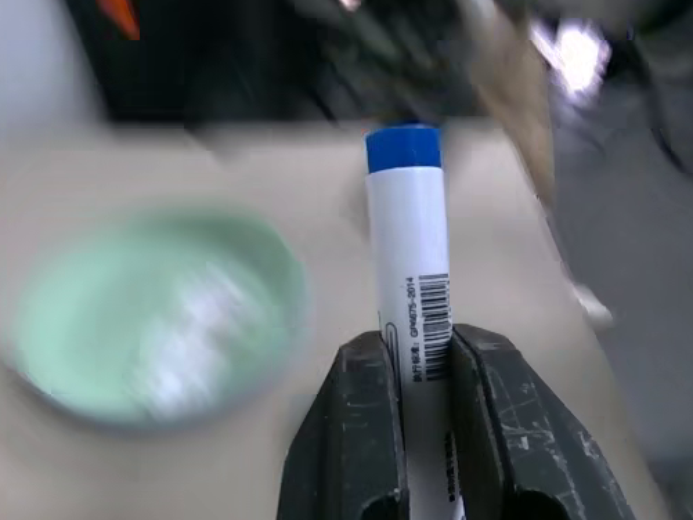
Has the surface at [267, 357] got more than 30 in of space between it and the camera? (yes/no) No
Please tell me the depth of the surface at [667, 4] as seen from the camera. 27.2 cm
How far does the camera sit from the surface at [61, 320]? 34.6 cm
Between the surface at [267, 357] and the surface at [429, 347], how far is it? 25.3 cm
